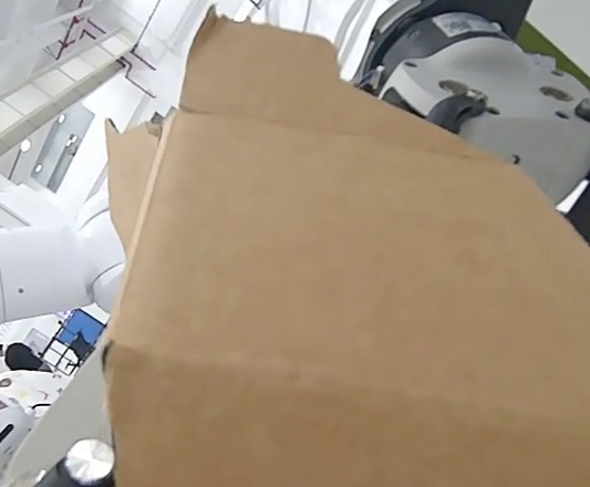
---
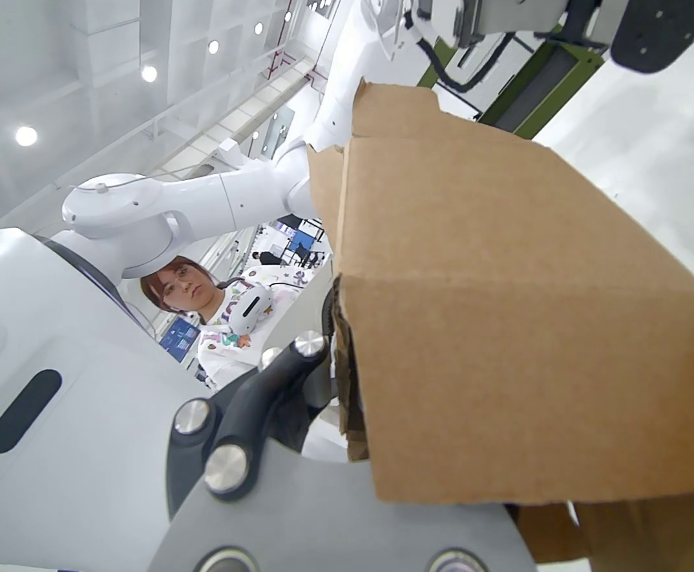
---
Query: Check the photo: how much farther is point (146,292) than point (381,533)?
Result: 882 millimeters.
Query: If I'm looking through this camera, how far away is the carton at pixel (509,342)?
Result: 57 millimeters.
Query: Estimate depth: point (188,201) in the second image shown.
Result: 430 millimeters.
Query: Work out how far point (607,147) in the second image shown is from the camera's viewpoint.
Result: 302 millimeters.
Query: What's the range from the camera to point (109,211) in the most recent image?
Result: 384 millimeters.
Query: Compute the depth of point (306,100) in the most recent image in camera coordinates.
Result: 5957 millimeters.
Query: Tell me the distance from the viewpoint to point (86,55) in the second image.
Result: 3400 millimeters.
